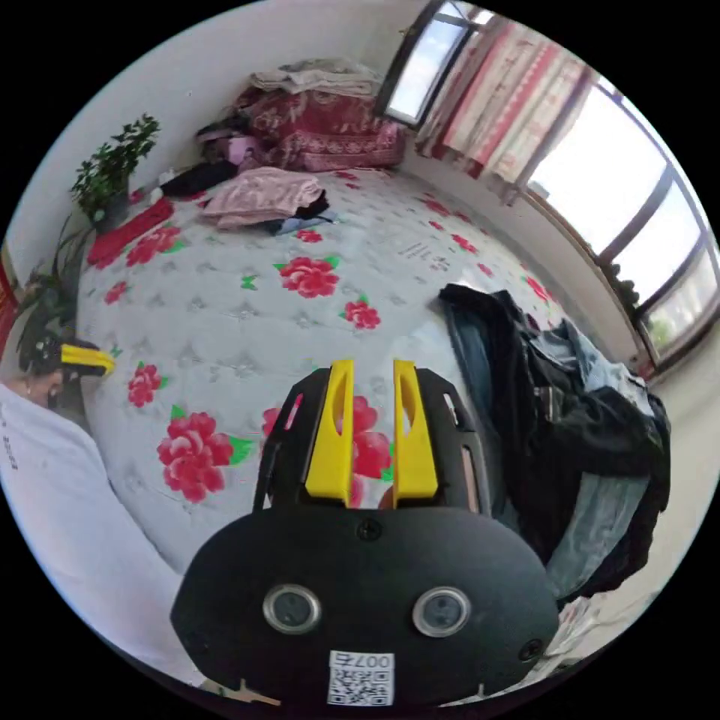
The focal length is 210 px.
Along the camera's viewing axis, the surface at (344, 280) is 489 mm out.
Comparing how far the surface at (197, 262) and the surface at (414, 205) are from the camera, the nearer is the surface at (197, 262).
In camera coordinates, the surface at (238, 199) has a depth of 450 mm.
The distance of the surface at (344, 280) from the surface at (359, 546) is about 518 mm.
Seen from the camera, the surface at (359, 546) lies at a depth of 41 mm.
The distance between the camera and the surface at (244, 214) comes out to 453 mm.
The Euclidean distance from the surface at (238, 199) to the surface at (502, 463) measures 956 mm.
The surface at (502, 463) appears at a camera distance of 329 mm.
